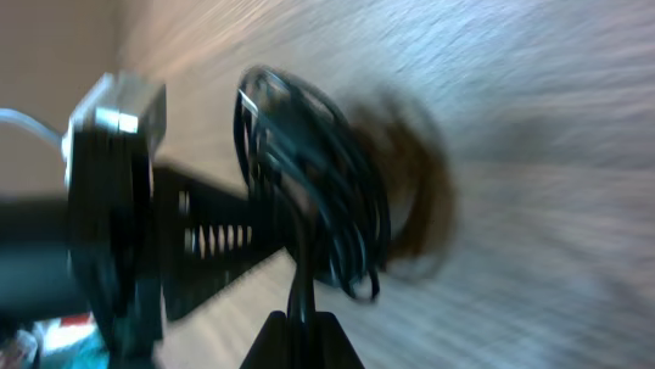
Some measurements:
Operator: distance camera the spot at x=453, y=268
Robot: 14.4 cm
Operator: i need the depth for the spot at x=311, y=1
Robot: 20.5 cm
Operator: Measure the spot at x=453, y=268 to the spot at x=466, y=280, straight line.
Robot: 0.6 cm
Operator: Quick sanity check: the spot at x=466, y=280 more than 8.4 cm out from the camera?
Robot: yes
